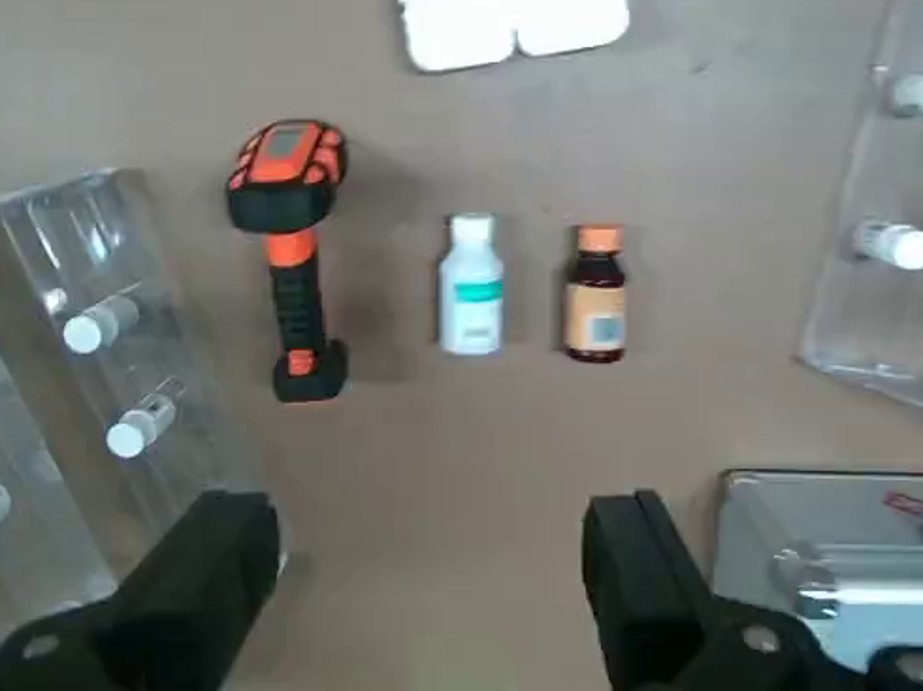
**Depth estimate for the white bottle at 469,272, please. Report lengths in centimetres. Just the number.**
52.3

**Does a 3 cm opening suffice to grasp the brown bottle at 596,281 across its width?**
no

**How wide must the gripper open to fit around the white bottle at 469,272? Report lengths in centimetres. Just the number.**
4.4

**length the brown bottle at 596,281 please
Report lengths in centimetres. Just the number.**
9.9

**If you stretched a string from the white bottle at 469,272 straight to the brown bottle at 596,281, how long would it be? Report lengths in centimetres. Just the number.**
9.1

**Estimate how far from the lens the brown bottle at 596,281 is. Report lengths in centimetres. Just the number.**
52.7

**Length of the white bottle at 469,272 (longest side)? Report lengths in centimetres. Just the number.**
10.1

